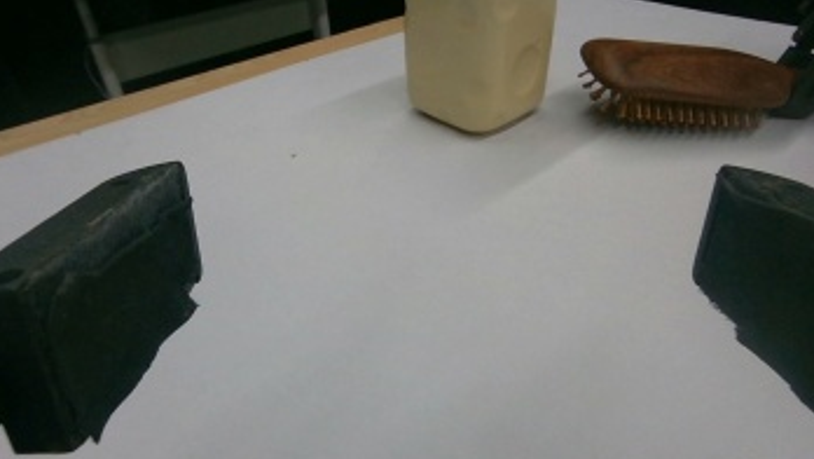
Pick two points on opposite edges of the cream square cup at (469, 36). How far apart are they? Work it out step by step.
Actual size ≈ 9.5 cm
Endpoints: (405, 36), (550, 36)
Size in pixels = 550 − 405 = 145 px
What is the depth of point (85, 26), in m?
1.38
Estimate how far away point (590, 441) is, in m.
0.17
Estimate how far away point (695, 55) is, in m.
0.34
